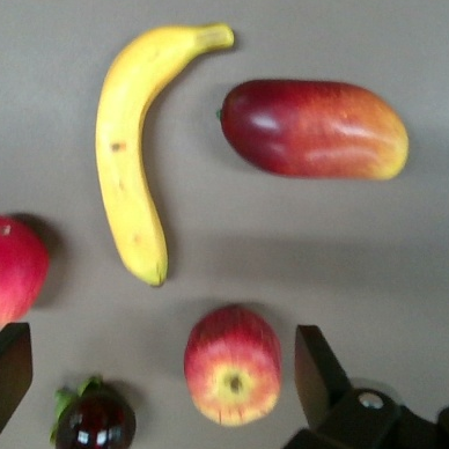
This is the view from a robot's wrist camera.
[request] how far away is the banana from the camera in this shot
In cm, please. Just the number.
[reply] 30.2
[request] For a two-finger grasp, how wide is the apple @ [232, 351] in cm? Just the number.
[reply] 6.3
